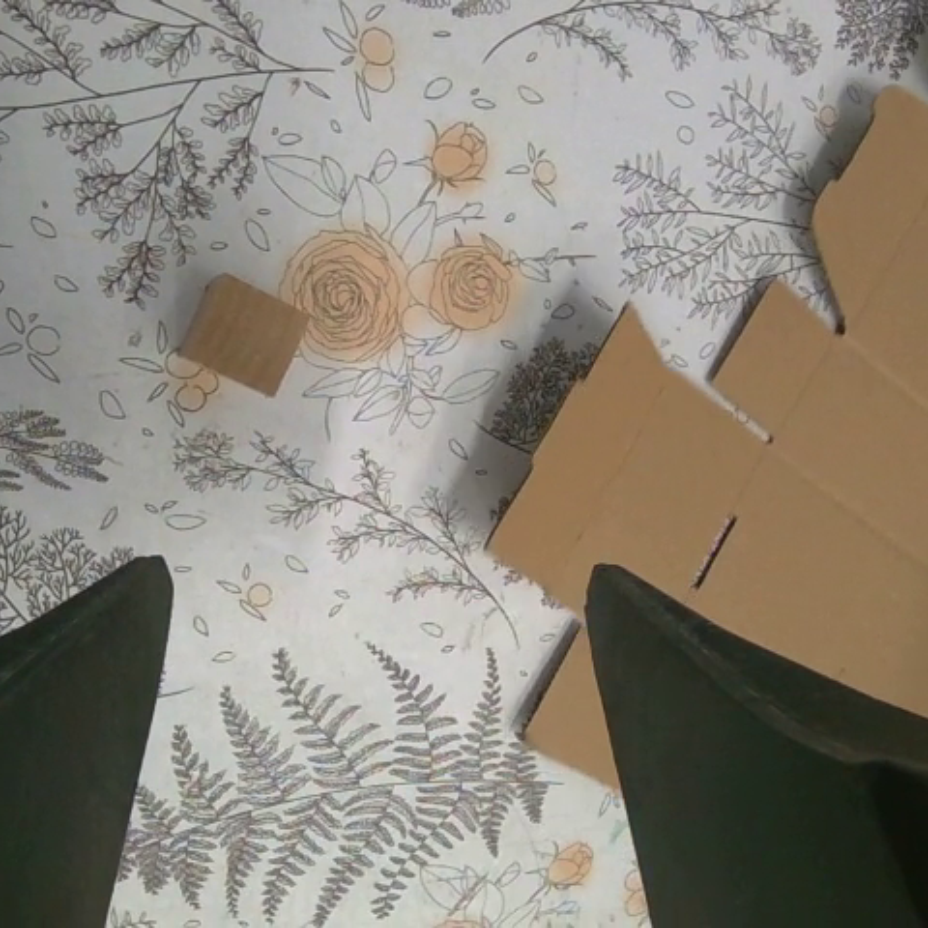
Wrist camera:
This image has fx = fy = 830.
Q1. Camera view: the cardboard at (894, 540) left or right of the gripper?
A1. right

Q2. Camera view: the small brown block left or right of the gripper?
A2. left

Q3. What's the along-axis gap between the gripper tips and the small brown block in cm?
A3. 8.3

